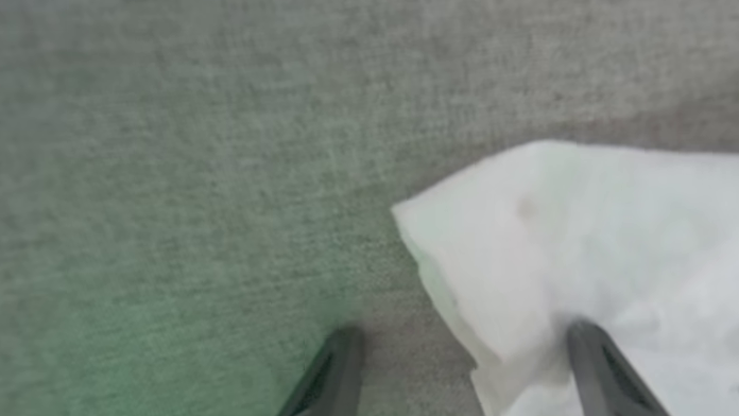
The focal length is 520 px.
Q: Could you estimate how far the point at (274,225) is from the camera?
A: 9.4 cm
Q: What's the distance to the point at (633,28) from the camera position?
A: 8.8 cm
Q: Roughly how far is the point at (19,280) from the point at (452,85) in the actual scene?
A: 7.8 cm
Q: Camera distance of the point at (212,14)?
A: 9.0 cm
